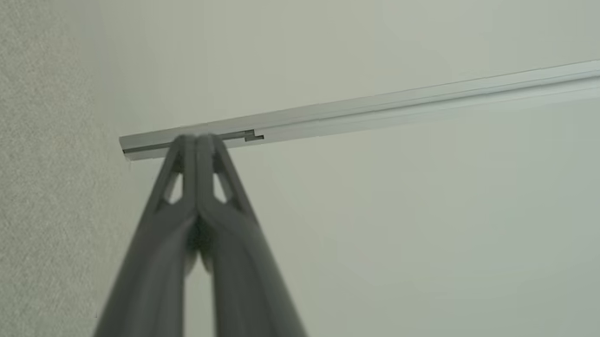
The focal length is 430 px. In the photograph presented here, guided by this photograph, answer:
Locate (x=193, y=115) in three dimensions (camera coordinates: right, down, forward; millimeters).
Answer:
(-185, -92, 734)

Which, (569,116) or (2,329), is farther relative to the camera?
(569,116)

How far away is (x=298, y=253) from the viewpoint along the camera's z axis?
36.28 inches

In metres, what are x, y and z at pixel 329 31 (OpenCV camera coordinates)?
(0.047, -0.218, 0.687)

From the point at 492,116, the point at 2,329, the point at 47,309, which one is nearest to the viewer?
the point at 2,329

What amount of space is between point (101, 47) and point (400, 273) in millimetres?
734

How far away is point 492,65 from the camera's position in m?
0.74

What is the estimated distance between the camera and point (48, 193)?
260 millimetres

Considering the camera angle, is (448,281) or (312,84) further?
(448,281)

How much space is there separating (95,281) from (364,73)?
54.9cm

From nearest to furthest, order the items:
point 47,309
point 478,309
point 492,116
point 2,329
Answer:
point 2,329, point 47,309, point 492,116, point 478,309

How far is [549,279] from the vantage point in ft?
3.23

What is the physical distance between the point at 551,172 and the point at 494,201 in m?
0.10

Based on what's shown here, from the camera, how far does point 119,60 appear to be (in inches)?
26.26

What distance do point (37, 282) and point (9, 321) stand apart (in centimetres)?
3.1

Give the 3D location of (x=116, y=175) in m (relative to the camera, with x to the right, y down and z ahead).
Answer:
(-0.172, 0.008, 0.385)

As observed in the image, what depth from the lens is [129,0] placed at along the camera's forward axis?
62.1 centimetres

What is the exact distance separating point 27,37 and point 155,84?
1.465ft

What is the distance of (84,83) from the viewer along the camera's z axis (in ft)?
1.11

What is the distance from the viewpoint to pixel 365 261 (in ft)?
3.09

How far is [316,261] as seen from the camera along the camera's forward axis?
0.94m

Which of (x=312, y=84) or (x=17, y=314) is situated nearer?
(x=17, y=314)

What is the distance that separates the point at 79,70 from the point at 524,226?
85.4 cm
